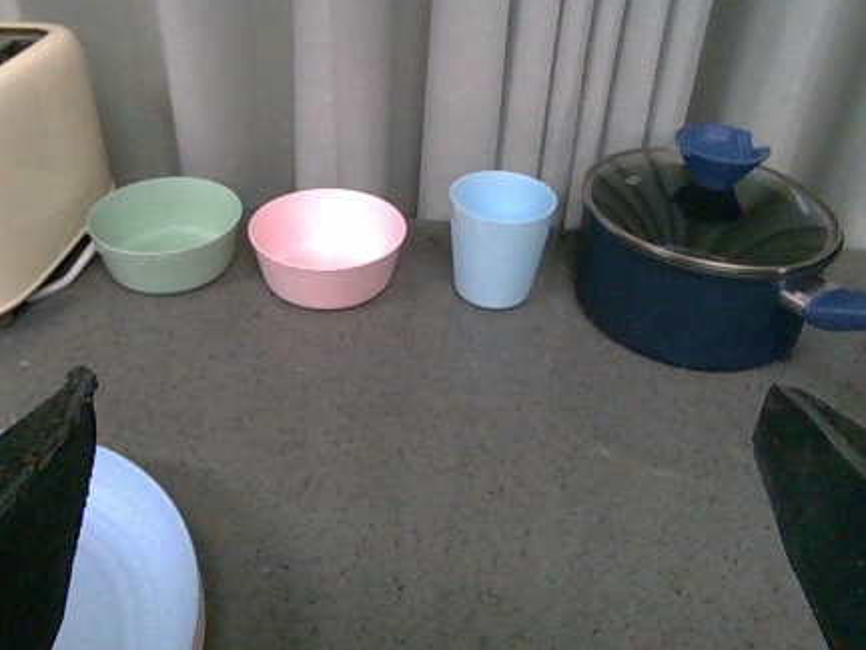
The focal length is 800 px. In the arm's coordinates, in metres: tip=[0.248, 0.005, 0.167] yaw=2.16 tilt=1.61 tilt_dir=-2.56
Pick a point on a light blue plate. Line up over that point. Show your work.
Light blue plate: at (135, 570)
Where the gripper would land: below the picture
Error right in the picture ≈ -0.116 m
Error up in the picture ≈ 0.175 m
Picture right, in the arm's axes = (cos(yaw), sin(yaw)) = (cos(2.16), sin(2.16)) = (-0.556, 0.831)
Picture up, in the arm's axes = (-sin(yaw), cos(yaw)) = (-0.831, -0.556)
Move = error right × picture right + error up × picture up = -0.116 × (-0.556, 0.831) + 0.175 × (-0.831, -0.556) = (-0.081, -0.194) m
Target = tip + move = (0.248, 0.005) + (-0.081, -0.194) = (0.167, -0.189) m
Length of the move = √((-0.081)² + (-0.194)²) = 0.210 m
Lined up already (within 0.02 m)? 0.210 ≥ 0.02, so no
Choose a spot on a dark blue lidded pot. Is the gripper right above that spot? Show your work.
Dark blue lidded pot: at (706, 255)
Where the gripper would land: below the picture
Error right in the picture ≈ 0.206 m
Error up in the picture ≈ 0.351 m
Picture right, in the arm's axes = (cos(yaw), sin(yaw)) = (cos(2.16), sin(2.16)) = (-0.556, 0.831)
Picture up, in the arm's axes = (-sin(yaw), cos(yaw)) = (-0.831, -0.556)
Move = error right × picture right + error up × picture up = 0.206 × (-0.556, 0.831) + 0.351 × (-0.831, -0.556) = (-0.406, -0.024) m
Target = tip + move = (0.248, 0.005) + (-0.406, -0.024) = (-0.158, -0.019) m
Length of the move = √((-0.406)² + (-0.024)²) = 0.407 m
Lined up (within 0.02 m)? 0.407 ≥ 0.02, so no
